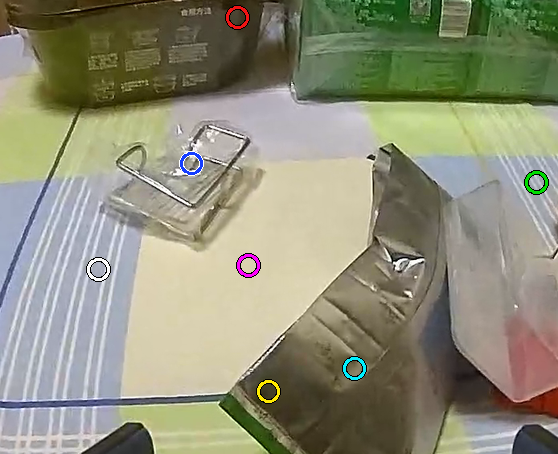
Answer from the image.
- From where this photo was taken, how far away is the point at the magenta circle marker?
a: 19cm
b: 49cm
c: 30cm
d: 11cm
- c
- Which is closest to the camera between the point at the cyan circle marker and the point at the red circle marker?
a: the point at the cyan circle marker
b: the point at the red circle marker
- a
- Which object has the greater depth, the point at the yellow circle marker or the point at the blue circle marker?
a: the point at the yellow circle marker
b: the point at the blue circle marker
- b
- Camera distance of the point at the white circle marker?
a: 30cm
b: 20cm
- a
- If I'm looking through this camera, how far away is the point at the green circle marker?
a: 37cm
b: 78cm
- a
